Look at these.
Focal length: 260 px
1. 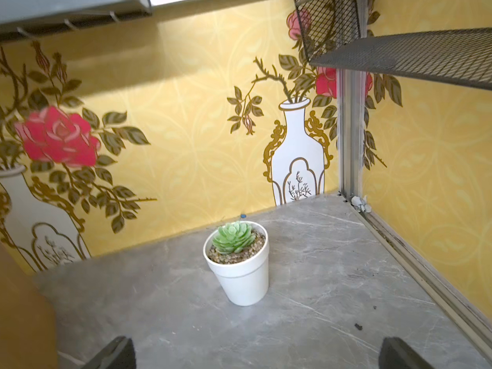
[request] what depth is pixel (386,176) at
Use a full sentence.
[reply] The depth of pixel (386,176) is 506 mm.
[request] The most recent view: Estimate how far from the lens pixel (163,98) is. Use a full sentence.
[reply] From where the picture was taken, pixel (163,98) is about 493 mm away.
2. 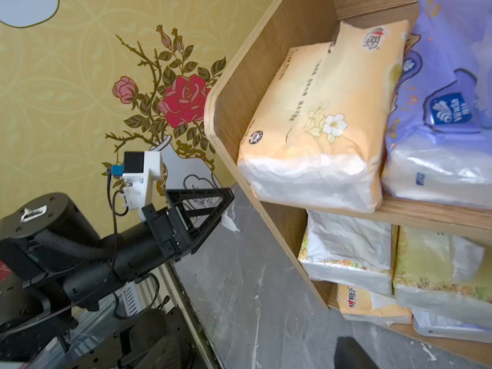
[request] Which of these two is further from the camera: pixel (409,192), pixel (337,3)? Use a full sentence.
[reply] Comparing how far pixel (409,192) and pixel (337,3) are from the camera, the farther is pixel (337,3).
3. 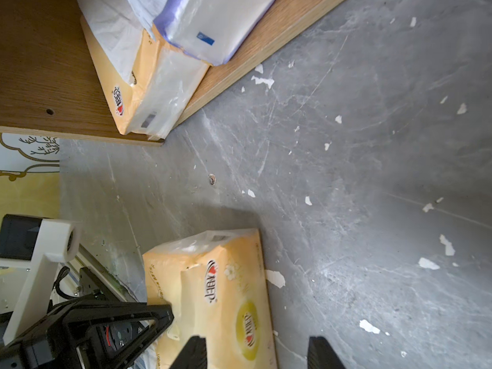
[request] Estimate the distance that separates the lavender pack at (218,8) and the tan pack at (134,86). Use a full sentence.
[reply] The lavender pack at (218,8) and the tan pack at (134,86) sit about 89 mm from each other.
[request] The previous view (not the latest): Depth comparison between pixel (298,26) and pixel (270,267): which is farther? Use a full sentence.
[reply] Between pixel (298,26) and pixel (270,267), the one lying at greater depth is pixel (270,267).
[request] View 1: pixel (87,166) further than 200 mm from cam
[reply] Yep.
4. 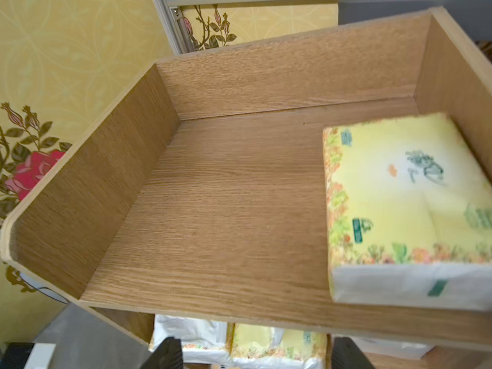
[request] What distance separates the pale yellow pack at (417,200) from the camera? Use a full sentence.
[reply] The depth of the pale yellow pack at (417,200) is 149 mm.
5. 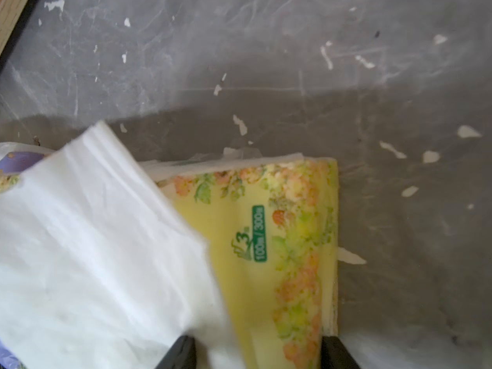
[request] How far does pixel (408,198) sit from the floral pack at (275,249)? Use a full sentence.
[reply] Between the floral pack at (275,249) and pixel (408,198), the distance is 61 mm.
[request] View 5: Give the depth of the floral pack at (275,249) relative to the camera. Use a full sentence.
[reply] In camera coordinates, the floral pack at (275,249) has a depth of 77 mm.
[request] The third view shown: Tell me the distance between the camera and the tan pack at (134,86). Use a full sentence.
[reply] The scene depth at the tan pack at (134,86) is 212 mm.
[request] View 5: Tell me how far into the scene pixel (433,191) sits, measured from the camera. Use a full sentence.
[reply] Pixel (433,191) sits 97 mm from the camera.
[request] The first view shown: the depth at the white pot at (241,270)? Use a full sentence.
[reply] In camera coordinates, the white pot at (241,270) has a depth of 340 mm.
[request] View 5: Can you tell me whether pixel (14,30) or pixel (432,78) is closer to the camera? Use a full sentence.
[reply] Measured from the camera, the closer of pixel (14,30) and pixel (432,78) is pixel (432,78).
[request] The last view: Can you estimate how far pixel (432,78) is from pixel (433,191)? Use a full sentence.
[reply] Measured point to point, pixel (433,191) and pixel (432,78) are 38 mm apart.
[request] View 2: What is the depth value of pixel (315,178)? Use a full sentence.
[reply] Pixel (315,178) is at a depth of 162 mm.
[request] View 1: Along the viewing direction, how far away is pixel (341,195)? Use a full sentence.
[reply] The camera sees pixel (341,195) at a depth of 598 mm.
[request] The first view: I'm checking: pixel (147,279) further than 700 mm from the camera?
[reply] Nope.
